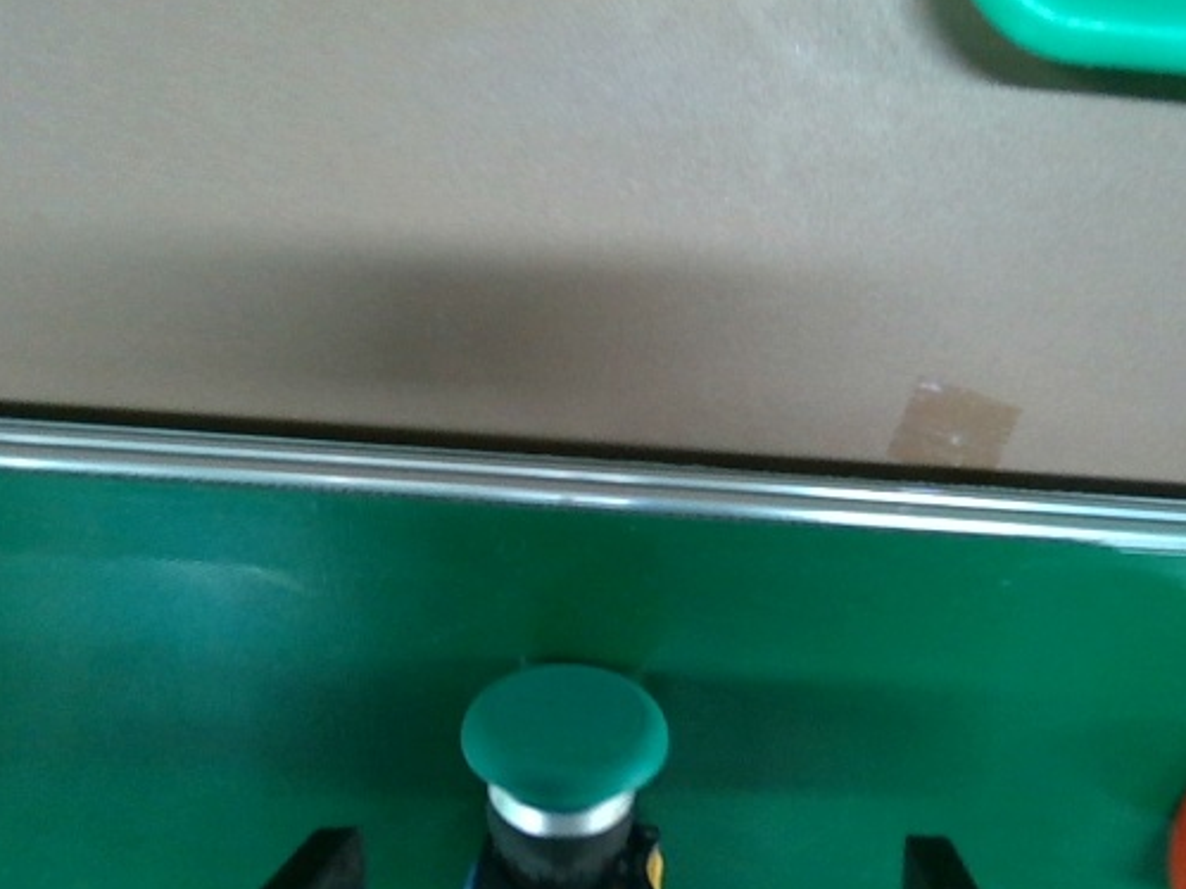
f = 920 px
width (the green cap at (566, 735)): 3.8 centimetres.
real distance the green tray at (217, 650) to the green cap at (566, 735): 7.4 centimetres.
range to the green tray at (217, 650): 18.2 centimetres.
